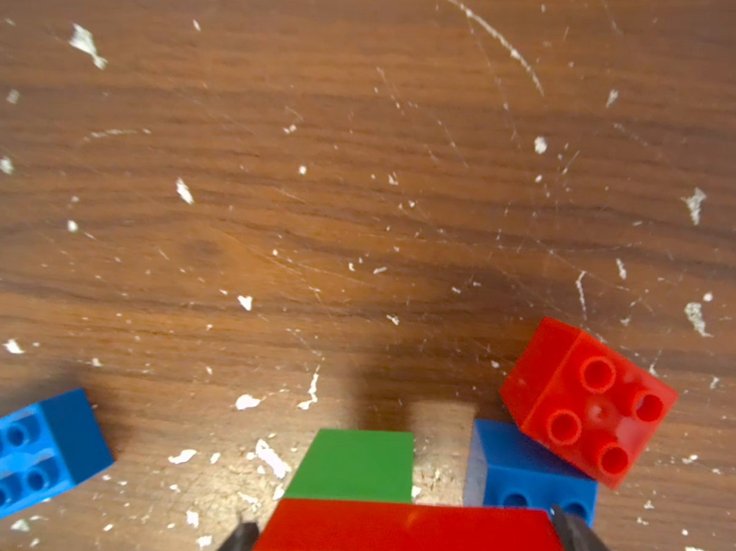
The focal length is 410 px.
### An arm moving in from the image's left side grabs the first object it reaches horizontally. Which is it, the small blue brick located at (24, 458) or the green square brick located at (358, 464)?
the small blue brick

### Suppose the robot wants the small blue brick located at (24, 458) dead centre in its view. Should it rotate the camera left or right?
left

